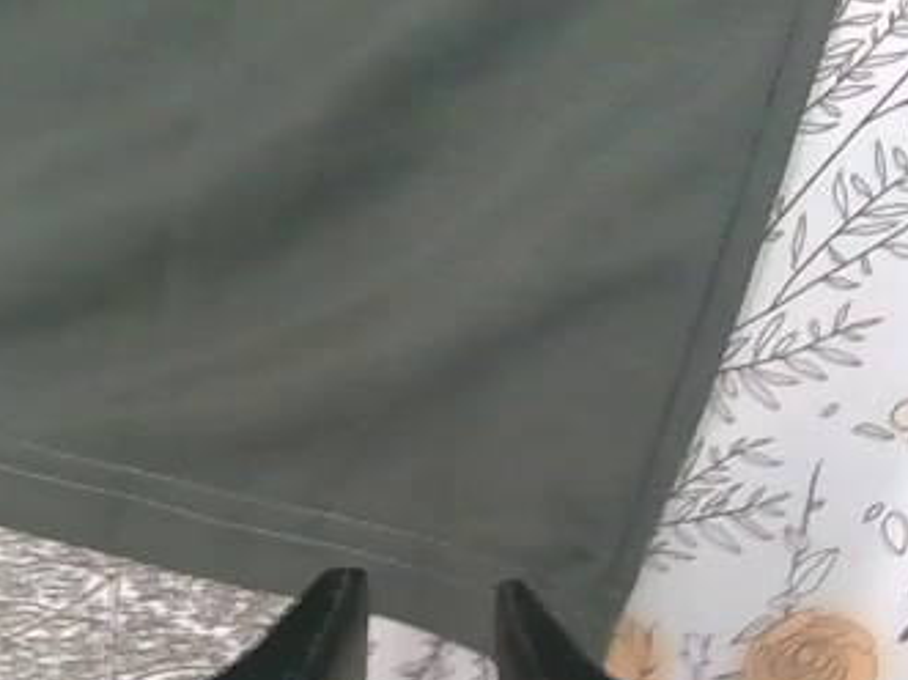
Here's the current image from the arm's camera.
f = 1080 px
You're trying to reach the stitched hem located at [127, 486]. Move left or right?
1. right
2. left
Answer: 2.
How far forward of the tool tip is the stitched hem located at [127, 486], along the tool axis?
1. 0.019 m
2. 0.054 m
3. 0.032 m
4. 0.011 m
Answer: 2.
